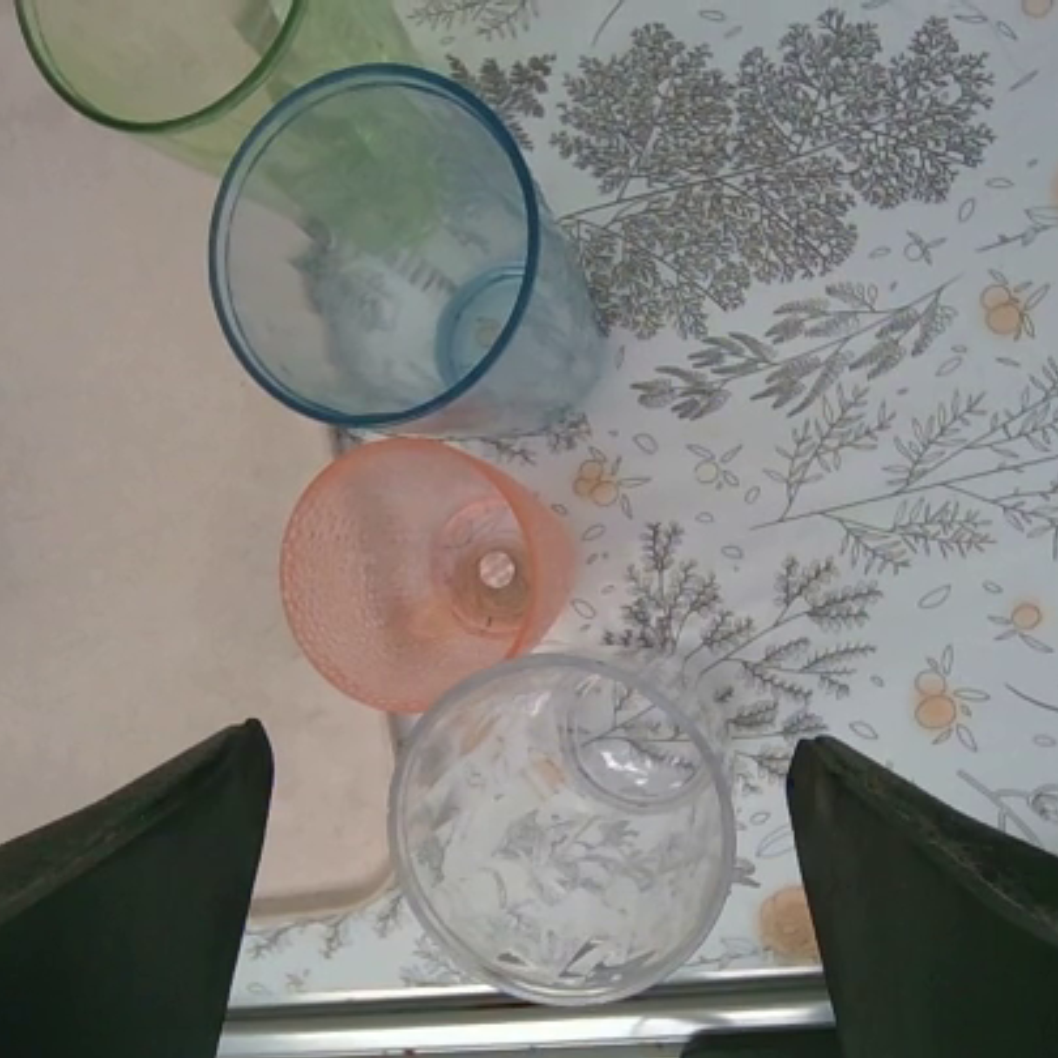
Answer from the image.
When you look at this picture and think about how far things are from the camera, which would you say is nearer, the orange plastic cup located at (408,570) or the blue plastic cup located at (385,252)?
The blue plastic cup is nearer.

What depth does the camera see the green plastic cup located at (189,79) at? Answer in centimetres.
I'd say 27.8 centimeters.

